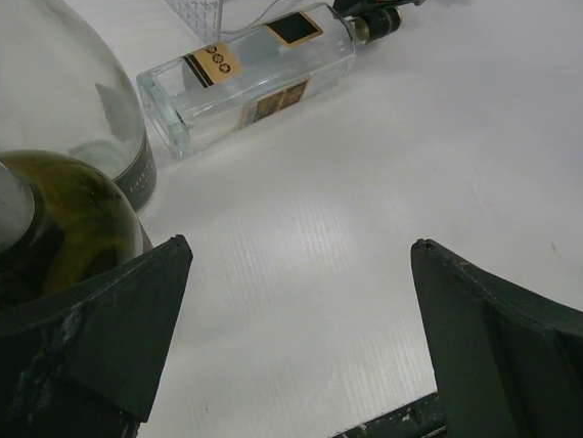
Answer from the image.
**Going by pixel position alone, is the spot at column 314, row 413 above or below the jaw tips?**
below

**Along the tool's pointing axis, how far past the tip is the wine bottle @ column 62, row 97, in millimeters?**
66

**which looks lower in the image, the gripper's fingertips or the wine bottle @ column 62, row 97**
the gripper's fingertips

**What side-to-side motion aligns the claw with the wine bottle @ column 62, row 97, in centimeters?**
left: 10.7

